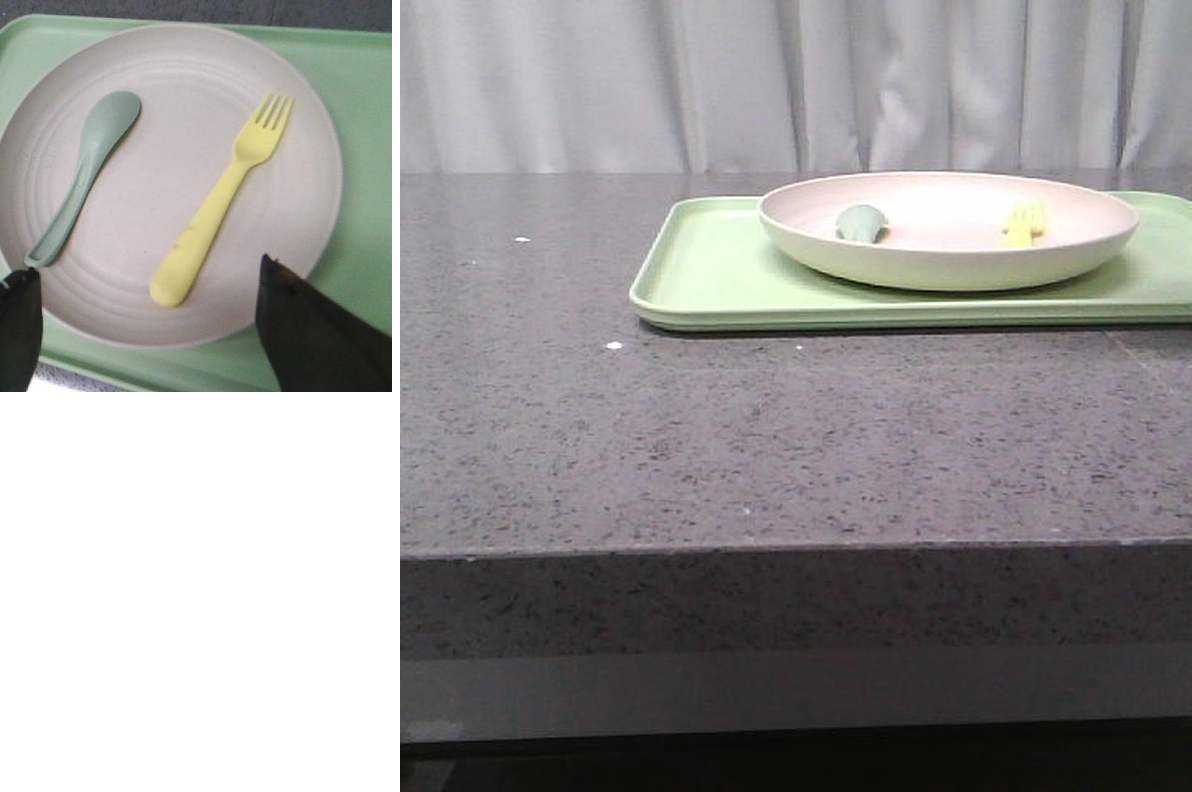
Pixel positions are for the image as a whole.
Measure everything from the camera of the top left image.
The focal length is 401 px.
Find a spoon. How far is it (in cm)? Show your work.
Pixel: (88, 167)
Edge pixels: (27, 265), (128, 92)
Size in pixels = sqrt((128 - 27)**2 + (265 - 92)**2) = 200 px
Physical size ~ 14.6 cm
Distance = focal length * physical size / size in pixels = 401 * 14.6 / 200 = 29.3 cm
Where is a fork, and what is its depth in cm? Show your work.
Pixel: (223, 200)
Edge pixels: (158, 304), (285, 95)
Size in pixels = sqrt((285 - 158)**2 + (304 - 95)**2) = 245 px
Physical size ~ 16.2 cm
Distance = focal length * physical size / size in pixels = 401 * 16.2 / 245 = 26.5 cm
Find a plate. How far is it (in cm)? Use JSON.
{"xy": [166, 175], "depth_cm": 28.1}
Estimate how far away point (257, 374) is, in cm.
22.5
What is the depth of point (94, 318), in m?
0.239
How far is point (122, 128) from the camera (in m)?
0.290
